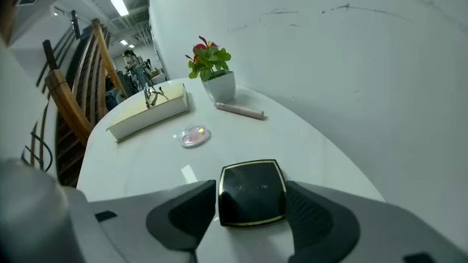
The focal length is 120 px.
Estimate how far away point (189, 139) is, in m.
0.209
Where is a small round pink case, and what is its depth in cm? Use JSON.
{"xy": [194, 136], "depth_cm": 21.5}
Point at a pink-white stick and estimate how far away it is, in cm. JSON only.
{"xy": [239, 110], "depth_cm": 24.8}
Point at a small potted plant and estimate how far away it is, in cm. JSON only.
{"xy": [211, 72], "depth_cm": 24.8}
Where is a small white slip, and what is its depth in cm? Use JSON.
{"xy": [187, 174], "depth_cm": 15.2}
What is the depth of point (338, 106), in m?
0.173
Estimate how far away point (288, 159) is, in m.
0.152
